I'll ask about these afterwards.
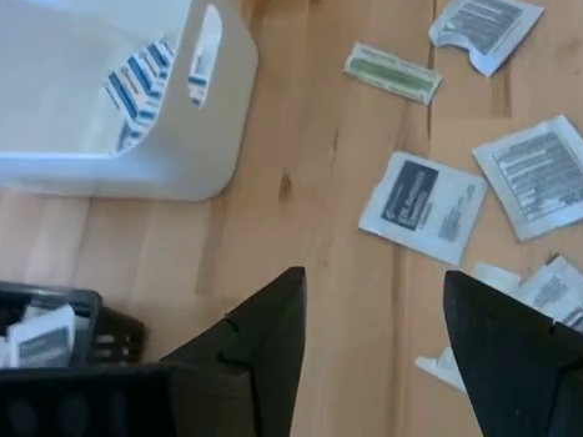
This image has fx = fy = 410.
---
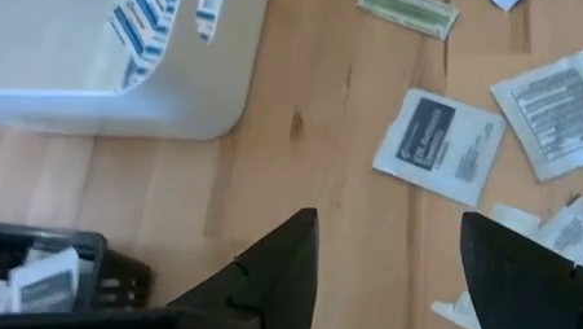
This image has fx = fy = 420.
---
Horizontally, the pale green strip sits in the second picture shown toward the right.
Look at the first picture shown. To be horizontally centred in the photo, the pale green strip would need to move left.
